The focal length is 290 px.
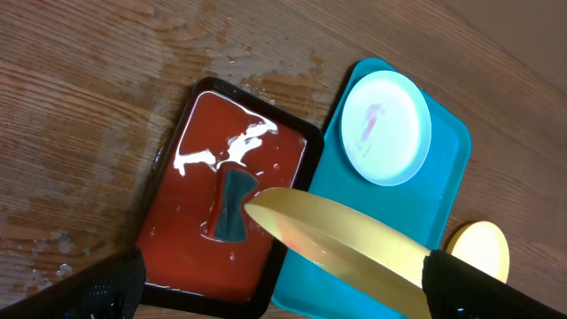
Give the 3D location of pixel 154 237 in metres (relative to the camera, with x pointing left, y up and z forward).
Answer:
(0.158, -0.094, 0.349)

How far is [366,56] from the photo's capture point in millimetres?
474

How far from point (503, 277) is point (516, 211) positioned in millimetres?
152

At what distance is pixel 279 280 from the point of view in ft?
1.368

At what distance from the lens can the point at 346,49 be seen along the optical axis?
45.9 cm

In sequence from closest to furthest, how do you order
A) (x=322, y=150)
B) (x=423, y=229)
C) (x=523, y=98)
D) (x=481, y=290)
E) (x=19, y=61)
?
1. (x=481, y=290)
2. (x=19, y=61)
3. (x=322, y=150)
4. (x=423, y=229)
5. (x=523, y=98)

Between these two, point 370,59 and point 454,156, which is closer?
point 370,59

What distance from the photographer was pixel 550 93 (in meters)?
0.690

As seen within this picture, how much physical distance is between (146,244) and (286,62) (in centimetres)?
30.5

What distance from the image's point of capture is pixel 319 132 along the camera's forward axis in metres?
0.413

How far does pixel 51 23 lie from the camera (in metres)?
0.309

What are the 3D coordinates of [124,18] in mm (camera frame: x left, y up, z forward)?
(189, 168, 336)

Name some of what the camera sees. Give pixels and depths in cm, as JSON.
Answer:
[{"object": "black-rimmed red tray", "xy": [181, 232], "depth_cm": 36.0}]

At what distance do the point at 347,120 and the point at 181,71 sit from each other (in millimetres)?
251

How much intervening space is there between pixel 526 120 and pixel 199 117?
0.726m

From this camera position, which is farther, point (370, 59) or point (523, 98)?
point (523, 98)

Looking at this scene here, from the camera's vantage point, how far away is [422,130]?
502mm

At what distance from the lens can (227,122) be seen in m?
0.380
